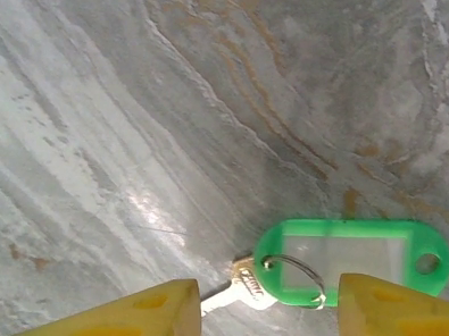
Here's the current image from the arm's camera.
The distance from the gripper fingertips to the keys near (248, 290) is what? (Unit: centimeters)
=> 2.6 centimetres away.
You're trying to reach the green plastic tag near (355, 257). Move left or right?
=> Right, as far as I can tell.
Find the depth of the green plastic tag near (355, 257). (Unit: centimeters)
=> Around 11.2 centimetres.
